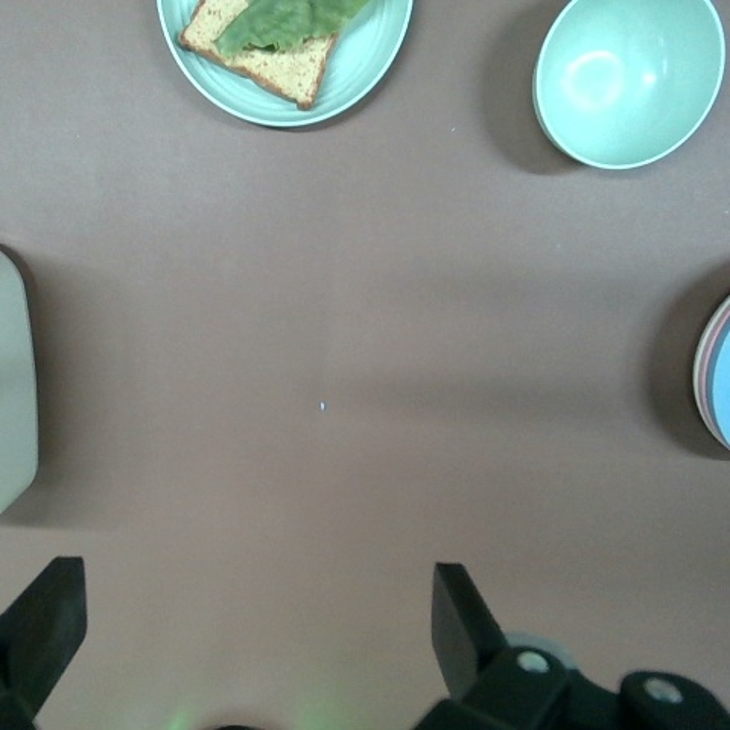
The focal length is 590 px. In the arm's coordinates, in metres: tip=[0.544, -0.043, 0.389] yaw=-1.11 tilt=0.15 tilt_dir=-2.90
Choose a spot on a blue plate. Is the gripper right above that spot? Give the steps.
Blue plate: at (368, 46)
Spot straight below the gripper: (299, 341)
Offset right in the image ≈ 0.061 m
Offset up in the image ≈ 0.242 m
Image right, in the arm's axes = (cos(yaw), sin(yaw)) = (cos(-1.11), sin(-1.11)) = (0.445, -0.896)
Image up, in the arm's axes = (-sin(yaw), cos(yaw)) = (0.896, 0.445)
Move = offset right · image right + offset up · image up = 0.061 · (0.445, -0.896) + 0.242 · (0.896, 0.445) = (0.244, 0.053) m
Goal = tip + move = (0.544, -0.043) + (0.244, 0.053) = (0.788, 0.010) m
Distance to move = √(0.244² + 0.053²) = 0.250 m
Lined up (within 0.02 m)? 0.250 ≥ 0.02, so no
